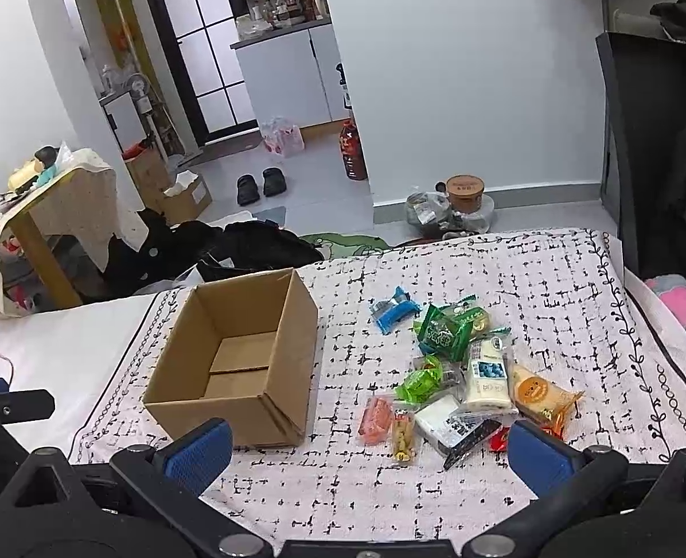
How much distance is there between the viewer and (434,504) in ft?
1.098

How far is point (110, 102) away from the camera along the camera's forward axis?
8.029 feet

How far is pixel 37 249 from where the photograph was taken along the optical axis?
100.5 centimetres

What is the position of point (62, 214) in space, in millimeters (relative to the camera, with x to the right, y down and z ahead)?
(-980, -244, 1251)

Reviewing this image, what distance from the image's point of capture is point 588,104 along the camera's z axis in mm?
1268

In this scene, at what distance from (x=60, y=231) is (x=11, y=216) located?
62.8 centimetres

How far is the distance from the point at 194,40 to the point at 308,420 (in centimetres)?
325.7

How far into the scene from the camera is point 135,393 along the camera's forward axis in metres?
0.565

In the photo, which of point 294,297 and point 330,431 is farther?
point 294,297

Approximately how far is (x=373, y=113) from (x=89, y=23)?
2.593 meters

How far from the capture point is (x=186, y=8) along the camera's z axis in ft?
8.541

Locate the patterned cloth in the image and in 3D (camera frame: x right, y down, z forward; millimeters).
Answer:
(557, 285), at (278, 4, 507)

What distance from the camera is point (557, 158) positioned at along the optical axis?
1.432 metres

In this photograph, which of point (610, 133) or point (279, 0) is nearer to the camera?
point (610, 133)

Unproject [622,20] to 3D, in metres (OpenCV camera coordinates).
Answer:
(0.391, -0.389, 0.435)

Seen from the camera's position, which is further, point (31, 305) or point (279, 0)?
point (279, 0)

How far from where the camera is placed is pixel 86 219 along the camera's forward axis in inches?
49.66

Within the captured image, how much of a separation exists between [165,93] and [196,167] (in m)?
0.769
